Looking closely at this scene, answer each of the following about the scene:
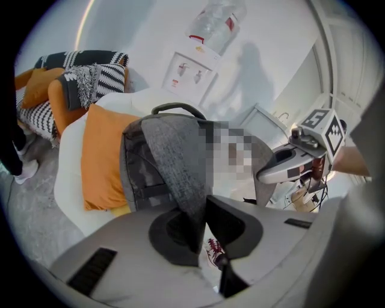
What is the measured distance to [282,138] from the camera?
757 millimetres

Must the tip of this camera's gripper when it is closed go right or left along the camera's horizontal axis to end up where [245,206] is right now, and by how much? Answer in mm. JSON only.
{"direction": "right", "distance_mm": 36}

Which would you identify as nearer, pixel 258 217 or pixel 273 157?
pixel 258 217

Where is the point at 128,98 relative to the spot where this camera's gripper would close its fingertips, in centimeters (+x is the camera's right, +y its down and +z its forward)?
(-36.1, -32.0, 24.1)

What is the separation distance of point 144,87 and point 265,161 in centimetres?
100.1

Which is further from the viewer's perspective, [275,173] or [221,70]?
[221,70]

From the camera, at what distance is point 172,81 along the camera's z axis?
469 mm

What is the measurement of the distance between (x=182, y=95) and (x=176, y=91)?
0.177ft

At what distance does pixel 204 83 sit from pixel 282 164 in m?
0.60

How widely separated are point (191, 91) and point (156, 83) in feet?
1.35

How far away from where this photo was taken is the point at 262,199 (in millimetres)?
143

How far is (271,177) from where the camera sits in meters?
0.12

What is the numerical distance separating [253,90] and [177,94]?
870 mm

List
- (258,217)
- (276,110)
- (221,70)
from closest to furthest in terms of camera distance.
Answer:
(258,217) → (221,70) → (276,110)

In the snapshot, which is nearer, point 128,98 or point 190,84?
point 128,98

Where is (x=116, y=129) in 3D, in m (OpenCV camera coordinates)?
(-0.257, -0.071, 0.228)

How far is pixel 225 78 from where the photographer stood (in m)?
0.72

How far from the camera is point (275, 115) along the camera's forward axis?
1237mm

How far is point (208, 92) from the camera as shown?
808 millimetres

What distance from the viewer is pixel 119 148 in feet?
0.73

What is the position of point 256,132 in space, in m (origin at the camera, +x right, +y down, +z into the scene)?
(0.675, -0.215, 0.932)

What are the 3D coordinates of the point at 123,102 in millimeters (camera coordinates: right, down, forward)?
(-358, -235, 333)

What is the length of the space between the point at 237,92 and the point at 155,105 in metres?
0.86

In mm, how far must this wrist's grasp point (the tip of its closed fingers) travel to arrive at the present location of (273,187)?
151

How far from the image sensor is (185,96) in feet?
1.81

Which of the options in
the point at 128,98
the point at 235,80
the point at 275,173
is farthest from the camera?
the point at 235,80

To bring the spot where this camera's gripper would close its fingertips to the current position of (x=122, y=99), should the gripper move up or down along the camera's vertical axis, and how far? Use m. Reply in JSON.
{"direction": "up", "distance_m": 0.306}
